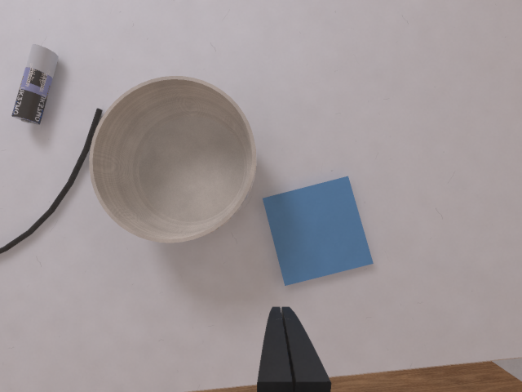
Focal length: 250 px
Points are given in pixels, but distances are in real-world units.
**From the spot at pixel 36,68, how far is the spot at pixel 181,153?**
144 millimetres.

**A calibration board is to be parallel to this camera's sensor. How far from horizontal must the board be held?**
5 deg.

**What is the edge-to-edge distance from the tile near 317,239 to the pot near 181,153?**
17 millimetres.

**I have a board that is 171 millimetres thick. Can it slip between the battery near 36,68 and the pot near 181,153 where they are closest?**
No.

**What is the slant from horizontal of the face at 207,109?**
66 deg.

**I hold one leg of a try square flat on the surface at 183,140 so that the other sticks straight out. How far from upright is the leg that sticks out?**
0 deg.

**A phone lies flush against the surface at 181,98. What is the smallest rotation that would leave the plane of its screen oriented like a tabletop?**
75 deg.

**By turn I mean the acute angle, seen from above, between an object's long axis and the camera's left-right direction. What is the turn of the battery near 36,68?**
78 deg.

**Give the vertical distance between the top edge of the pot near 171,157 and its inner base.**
40 millimetres.

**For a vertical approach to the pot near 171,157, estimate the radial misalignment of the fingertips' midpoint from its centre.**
116 millimetres.

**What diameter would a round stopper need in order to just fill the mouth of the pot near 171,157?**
111 millimetres.

